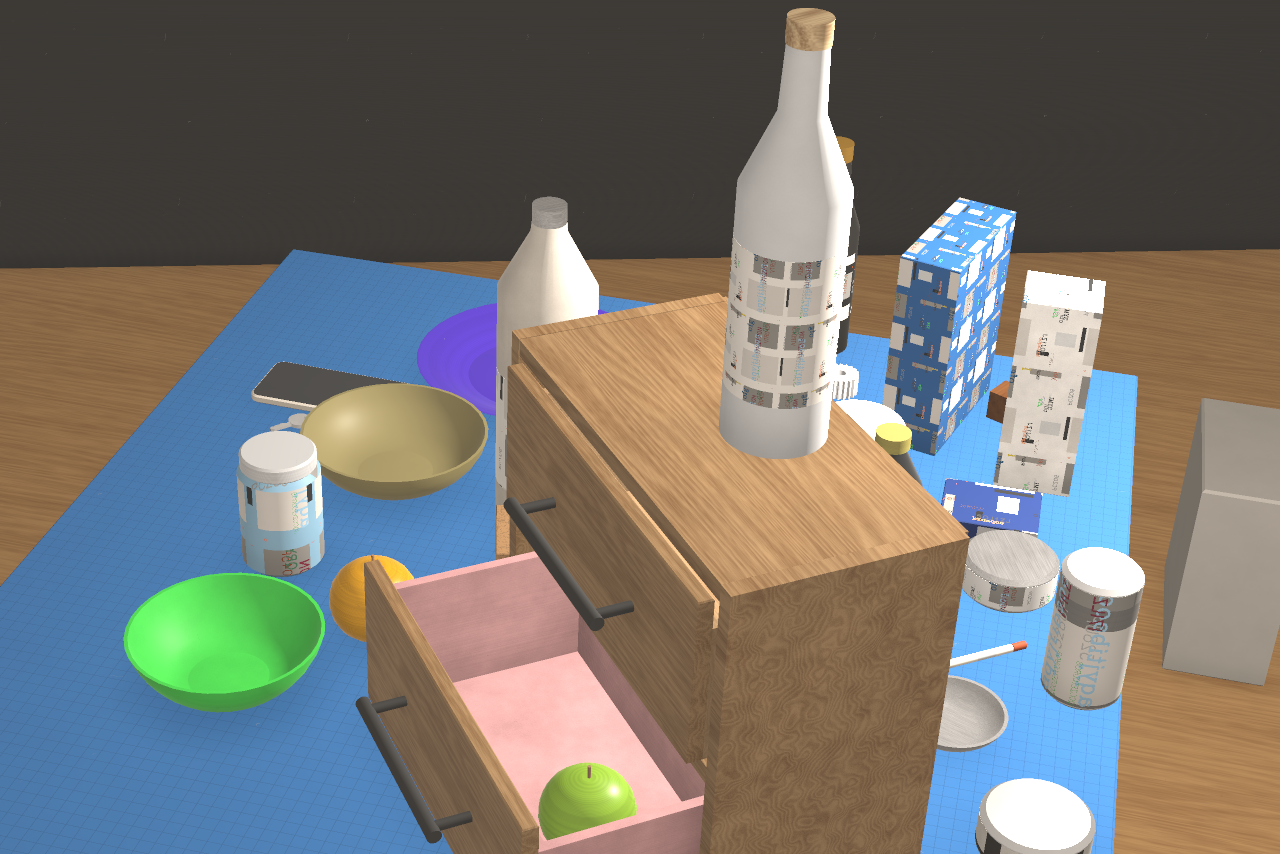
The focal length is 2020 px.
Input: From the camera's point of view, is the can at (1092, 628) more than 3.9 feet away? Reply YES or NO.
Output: YES
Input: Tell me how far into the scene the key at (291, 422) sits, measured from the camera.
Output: 6.5 feet
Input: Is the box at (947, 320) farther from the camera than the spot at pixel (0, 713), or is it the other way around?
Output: the box at (947, 320)
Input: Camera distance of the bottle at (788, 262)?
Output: 4.3 feet
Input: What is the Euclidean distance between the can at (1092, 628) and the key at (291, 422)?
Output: 2.6 feet
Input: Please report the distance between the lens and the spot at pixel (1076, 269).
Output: 14.3 feet
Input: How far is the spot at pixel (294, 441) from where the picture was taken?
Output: 5.7 feet
